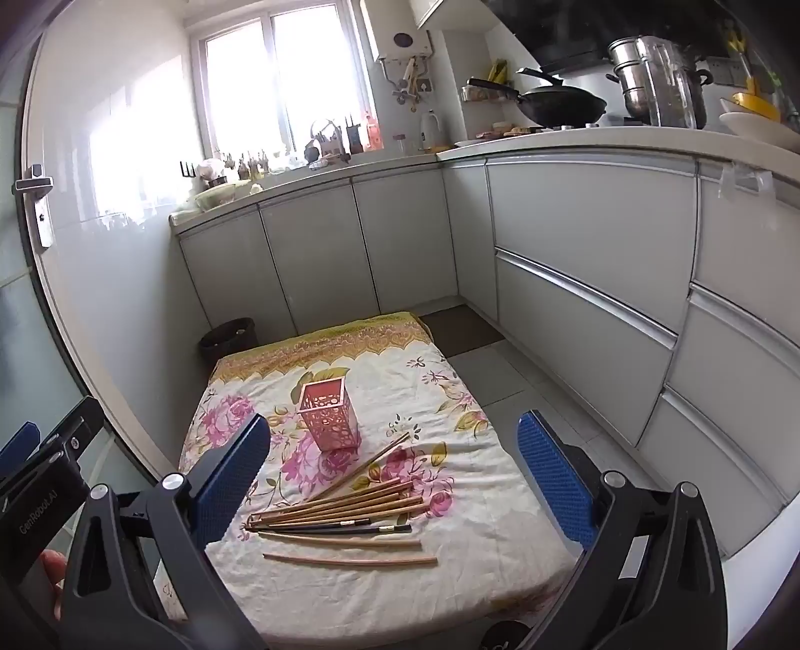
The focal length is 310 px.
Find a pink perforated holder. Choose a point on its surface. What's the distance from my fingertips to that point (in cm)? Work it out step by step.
Where the fingertips would meet: at (396, 415), depth ≈ 12.9 cm
Pink perforated holder: at (326, 411), depth ≈ 46.7 cm
Forward = object depth - fingertip depth = 46.7 - 12.9 = 33.8 cm
Right of the fingertips ≈ -10.9 cm
Down from the fingertips ≈ 9.1 cm
Distance = sqrt(forward^2 + right^2 + down^2) = sqrt(33.8^2 + (-10.9)^2 + 9.1^2) = 36.7 cm
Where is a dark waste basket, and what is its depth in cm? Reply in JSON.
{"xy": [245, 339], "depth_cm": 109.1}
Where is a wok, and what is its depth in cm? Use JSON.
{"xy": [556, 104], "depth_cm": 66.9}
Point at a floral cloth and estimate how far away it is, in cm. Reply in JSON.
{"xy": [501, 554], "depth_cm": 28.5}
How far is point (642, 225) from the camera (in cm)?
42.2
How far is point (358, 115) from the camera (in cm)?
157.5
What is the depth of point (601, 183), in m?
0.484
